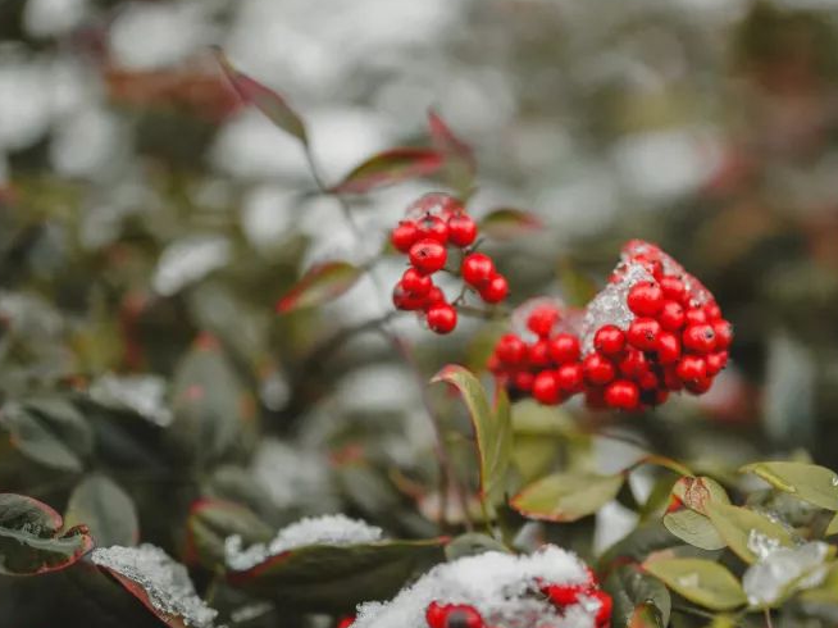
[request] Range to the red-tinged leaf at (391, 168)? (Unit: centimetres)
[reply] 27.9cm or so.
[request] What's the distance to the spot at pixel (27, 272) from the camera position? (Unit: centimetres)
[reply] Around 32.7cm.
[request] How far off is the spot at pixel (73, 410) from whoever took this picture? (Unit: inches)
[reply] Depth: 10.7in.
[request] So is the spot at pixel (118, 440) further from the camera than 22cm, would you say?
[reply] Yep.
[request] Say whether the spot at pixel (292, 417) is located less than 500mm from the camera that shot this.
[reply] Yep.
